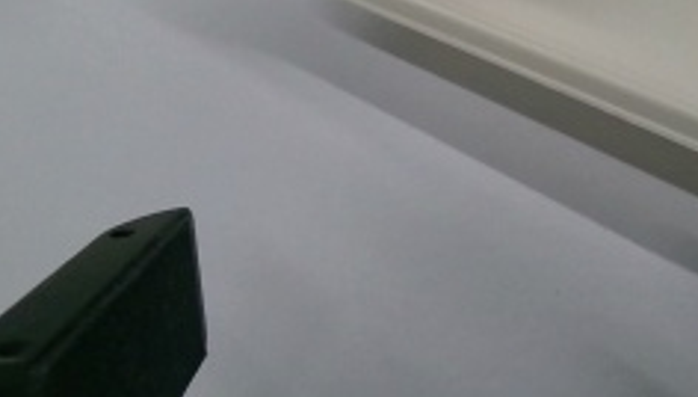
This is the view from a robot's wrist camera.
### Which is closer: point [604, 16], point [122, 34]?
Point [604, 16]

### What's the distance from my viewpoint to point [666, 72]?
Approximately 15cm

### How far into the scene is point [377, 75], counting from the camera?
Approximately 17cm

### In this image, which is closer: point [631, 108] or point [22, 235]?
Point [631, 108]

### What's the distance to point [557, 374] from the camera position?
Approximately 12cm

